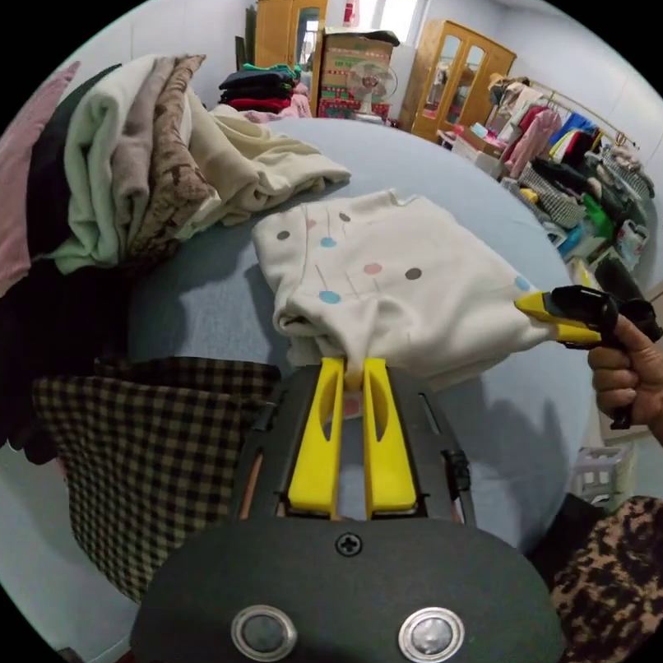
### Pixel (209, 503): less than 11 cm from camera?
no

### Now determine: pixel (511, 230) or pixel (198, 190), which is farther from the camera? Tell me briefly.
Of pixel (511, 230) and pixel (198, 190), the one sitting further away is pixel (511, 230).

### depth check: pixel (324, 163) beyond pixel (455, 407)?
yes

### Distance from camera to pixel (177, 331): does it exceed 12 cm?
yes

